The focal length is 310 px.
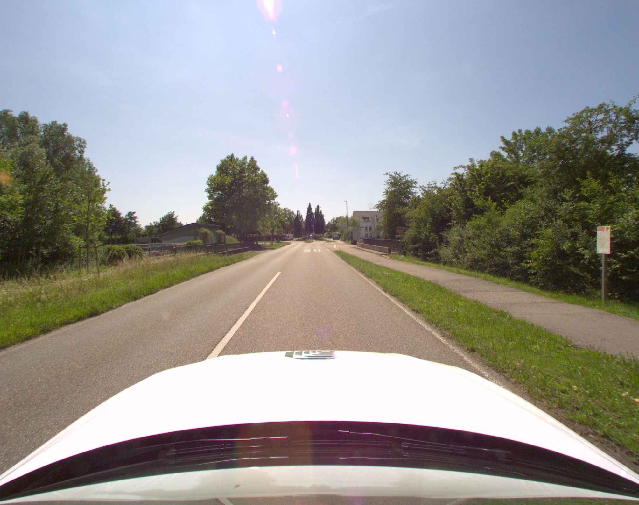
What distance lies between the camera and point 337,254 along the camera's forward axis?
23509 millimetres

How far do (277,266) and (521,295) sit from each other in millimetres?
9799

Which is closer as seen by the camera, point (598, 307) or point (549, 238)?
point (598, 307)

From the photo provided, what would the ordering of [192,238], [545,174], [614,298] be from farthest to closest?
1. [192,238]
2. [545,174]
3. [614,298]

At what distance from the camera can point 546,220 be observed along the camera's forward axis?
33.5ft

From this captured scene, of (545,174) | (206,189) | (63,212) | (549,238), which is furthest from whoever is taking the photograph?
(206,189)

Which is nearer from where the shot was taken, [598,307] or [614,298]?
[598,307]

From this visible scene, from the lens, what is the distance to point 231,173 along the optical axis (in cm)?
4180

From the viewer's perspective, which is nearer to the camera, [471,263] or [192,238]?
[471,263]

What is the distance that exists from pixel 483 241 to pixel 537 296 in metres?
7.07

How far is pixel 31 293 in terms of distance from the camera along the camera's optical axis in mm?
7353

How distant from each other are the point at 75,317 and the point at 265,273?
6687mm

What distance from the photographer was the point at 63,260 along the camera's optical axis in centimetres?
2174

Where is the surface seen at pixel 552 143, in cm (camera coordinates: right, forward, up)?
(780, 1056, 365)

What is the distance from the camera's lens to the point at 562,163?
409 inches

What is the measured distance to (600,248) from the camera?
288 inches

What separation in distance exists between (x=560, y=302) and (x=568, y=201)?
180 inches

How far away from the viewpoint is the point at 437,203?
2023cm

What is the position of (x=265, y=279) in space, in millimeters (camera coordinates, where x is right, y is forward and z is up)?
(-1852, 10497, -876)

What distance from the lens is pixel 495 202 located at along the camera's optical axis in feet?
54.0

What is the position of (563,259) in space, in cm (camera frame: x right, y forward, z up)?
(726, 963, -17)

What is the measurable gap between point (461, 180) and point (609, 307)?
13189 millimetres

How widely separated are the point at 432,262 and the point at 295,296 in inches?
463
